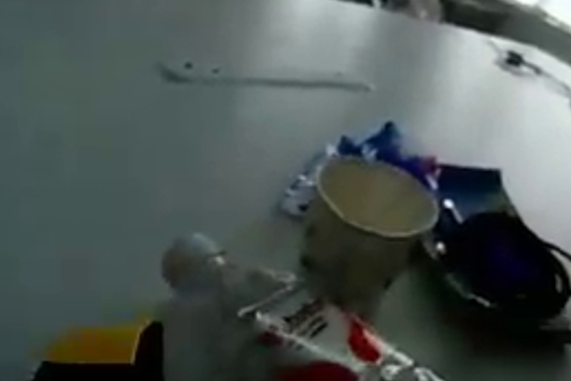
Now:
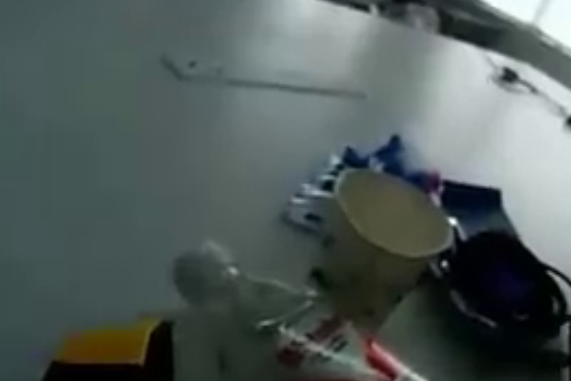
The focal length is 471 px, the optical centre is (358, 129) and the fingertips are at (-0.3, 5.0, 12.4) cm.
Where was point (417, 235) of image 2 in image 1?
[401, 217]
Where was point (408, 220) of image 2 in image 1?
[393, 203]
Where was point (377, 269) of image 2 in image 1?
[362, 252]
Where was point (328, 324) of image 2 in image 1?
[309, 307]
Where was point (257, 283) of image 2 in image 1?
[248, 272]
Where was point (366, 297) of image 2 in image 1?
[353, 281]
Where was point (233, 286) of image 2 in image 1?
[219, 276]
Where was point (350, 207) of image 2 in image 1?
[330, 193]
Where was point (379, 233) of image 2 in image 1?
[362, 217]
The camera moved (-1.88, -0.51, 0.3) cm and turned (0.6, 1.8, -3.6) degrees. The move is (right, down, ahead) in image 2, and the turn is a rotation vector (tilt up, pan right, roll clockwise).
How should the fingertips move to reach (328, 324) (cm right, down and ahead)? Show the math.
In image 1: (309, 307)
Lens distortion: large, but it has little effect on this depth
Without the rotation = (309, 307) rotated by (-0.6, -1.8, 3.6) degrees = (282, 309)
Parallax in x = 282 - 328 = -46 px
Pixels from centre = 282 - 358 = -76 px
Depth = (focal length * move right - pixels from centre * move ahead) / parallax = (471 * (-1.88) - (-76) * 0.3) / (-46) = (-885.48 - (-22.8)) / (-46) = -862.68 / (-46) = 18.8 cm
Right of the camera ≈ -1.3 cm
Down from the camera ≈ 8.2 cm
Offset = (right, down, depth) - fingertips = (-1.3, 8.2, 18.8) - (-0.3, 5.0, 12.4) = (-1.0, 3.2, 6.4) cm
Between the fingers? no
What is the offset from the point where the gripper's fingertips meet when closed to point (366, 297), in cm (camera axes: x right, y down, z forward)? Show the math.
In image 1: (353, 281)
Lens distortion: small
Without the rotation = (353, 281) rotated by (-0.6, -1.8, 3.6) degrees = (328, 286)
Parallax in x = 328 - 366 = -38 px
Pixels from centre = 328 - 358 = -30 px
Depth = (focal length * move right - pixels from centre * move ahead) / parallax = (471 * (-1.88) - (-30) * 0.3) / (-38) = (-885.48 - (-9)) / (-38) = -876.48 / (-38) = 23.1 cm
Right of the camera ≈ 0.4 cm
Down from the camera ≈ 8.6 cm
Offset = (right, down, depth) - fingertips = (0.4, 8.6, 23.1) - (-0.3, 5.0, 12.4) = (0.7, 3.6, 10.7) cm
Between the fingers? no
